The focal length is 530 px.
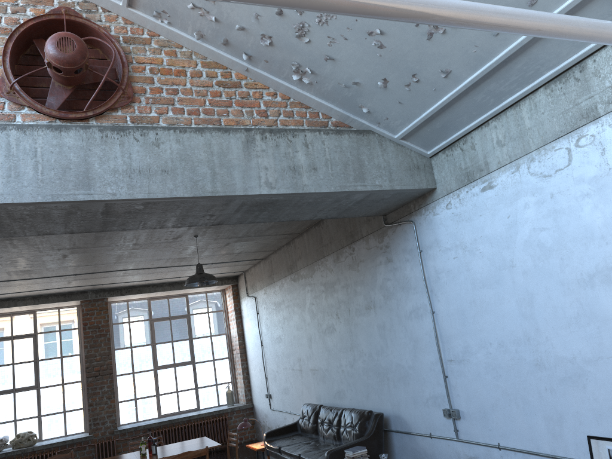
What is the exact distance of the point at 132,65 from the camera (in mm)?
4891

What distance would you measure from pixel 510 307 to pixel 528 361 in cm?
49

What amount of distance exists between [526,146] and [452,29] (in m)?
1.22

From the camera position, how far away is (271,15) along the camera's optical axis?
4.47 meters

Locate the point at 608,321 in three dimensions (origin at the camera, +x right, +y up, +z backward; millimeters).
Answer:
(2249, -688, -3946)

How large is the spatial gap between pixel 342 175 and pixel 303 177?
0.42 m

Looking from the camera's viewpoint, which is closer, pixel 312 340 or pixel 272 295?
pixel 312 340

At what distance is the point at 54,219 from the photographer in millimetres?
4697

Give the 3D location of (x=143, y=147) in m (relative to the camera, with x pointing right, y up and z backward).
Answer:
(-1.42, 0.72, -4.63)

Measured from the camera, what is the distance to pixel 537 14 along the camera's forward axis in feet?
6.68

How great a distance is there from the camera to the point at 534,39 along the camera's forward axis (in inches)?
156

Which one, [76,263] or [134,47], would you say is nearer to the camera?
[134,47]

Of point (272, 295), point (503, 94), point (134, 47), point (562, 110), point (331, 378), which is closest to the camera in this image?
point (562, 110)

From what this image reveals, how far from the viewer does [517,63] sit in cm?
423

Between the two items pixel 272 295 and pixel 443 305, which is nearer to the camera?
pixel 443 305

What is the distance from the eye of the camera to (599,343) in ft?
13.2

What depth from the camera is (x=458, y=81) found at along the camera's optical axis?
15.1ft

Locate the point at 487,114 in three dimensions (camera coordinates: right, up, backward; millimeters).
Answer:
(1669, 1055, -4860)

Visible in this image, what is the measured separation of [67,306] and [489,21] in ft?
40.6

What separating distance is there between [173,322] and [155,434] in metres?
2.70

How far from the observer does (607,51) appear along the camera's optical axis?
3822 mm

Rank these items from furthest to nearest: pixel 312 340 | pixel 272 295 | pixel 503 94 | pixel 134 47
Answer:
1. pixel 272 295
2. pixel 312 340
3. pixel 134 47
4. pixel 503 94

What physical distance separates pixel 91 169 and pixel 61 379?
9285 millimetres
